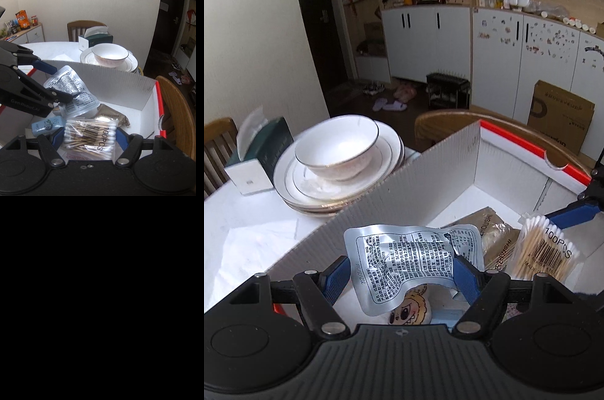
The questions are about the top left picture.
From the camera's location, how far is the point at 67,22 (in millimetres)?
1030

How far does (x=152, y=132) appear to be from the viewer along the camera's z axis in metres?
0.18

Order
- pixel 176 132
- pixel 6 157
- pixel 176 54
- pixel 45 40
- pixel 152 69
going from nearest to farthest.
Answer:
1. pixel 6 157
2. pixel 176 132
3. pixel 45 40
4. pixel 152 69
5. pixel 176 54

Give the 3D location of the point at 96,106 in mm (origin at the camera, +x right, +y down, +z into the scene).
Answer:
(-2, 16, 195)

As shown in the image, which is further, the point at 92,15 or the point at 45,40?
the point at 45,40

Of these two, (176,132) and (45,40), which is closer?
(176,132)

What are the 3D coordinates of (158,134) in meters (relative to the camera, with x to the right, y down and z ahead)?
(0.093, 0.055, 0.148)

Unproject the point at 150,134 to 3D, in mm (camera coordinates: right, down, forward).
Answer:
(97, 65, 185)

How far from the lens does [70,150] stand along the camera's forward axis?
0.12 meters

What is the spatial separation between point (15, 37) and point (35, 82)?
1069 millimetres

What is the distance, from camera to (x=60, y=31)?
112.2 cm

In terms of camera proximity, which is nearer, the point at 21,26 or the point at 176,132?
the point at 176,132

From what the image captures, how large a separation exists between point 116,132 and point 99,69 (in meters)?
0.15

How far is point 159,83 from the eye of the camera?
1.311 feet

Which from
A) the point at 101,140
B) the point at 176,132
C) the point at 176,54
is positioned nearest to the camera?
the point at 101,140

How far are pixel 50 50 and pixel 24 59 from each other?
0.44 meters

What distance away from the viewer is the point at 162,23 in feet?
6.13

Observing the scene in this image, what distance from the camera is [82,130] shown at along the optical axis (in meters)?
0.13

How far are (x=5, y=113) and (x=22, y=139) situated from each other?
0.481 ft

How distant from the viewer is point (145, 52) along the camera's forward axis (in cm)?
115.2

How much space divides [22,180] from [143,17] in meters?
1.30

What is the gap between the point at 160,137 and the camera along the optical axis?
3.20 inches

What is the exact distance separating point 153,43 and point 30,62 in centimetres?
292.4
